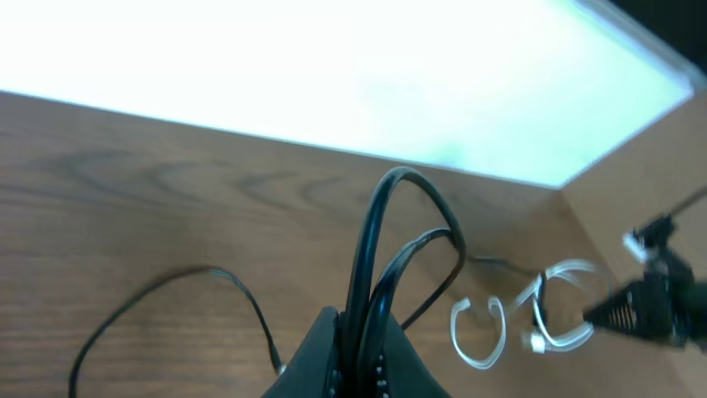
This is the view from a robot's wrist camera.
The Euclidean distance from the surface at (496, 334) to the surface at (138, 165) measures 22.5 inches.
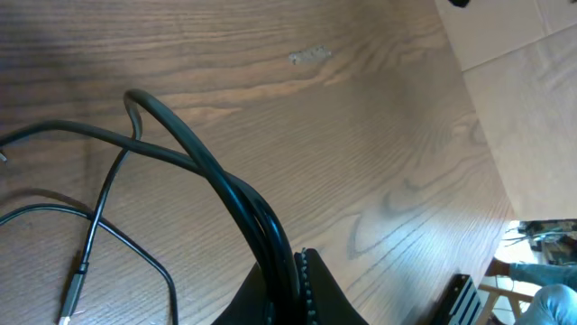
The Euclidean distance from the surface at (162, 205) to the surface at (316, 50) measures 11.5 inches.
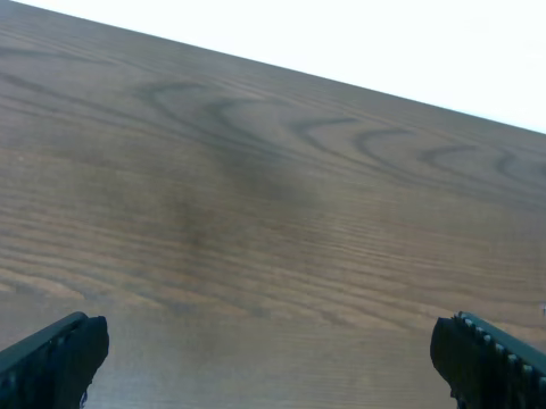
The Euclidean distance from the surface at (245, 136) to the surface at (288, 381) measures 11.2 inches.
